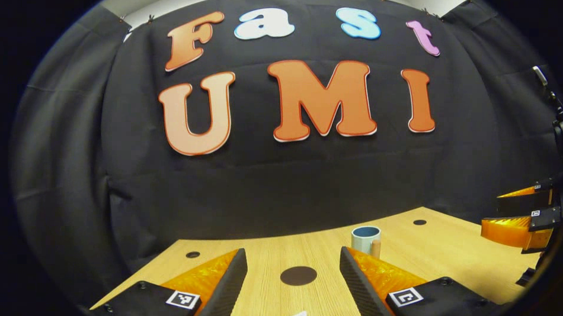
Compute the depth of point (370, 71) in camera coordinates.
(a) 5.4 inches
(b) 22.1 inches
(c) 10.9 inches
(b) 22.1 inches
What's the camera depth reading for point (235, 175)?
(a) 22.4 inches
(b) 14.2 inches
(a) 22.4 inches
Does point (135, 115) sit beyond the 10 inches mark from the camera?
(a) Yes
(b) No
(a) Yes
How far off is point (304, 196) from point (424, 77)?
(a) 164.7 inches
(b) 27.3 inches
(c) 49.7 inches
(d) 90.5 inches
(b) 27.3 inches
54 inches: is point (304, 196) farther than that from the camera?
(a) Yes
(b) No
(b) No
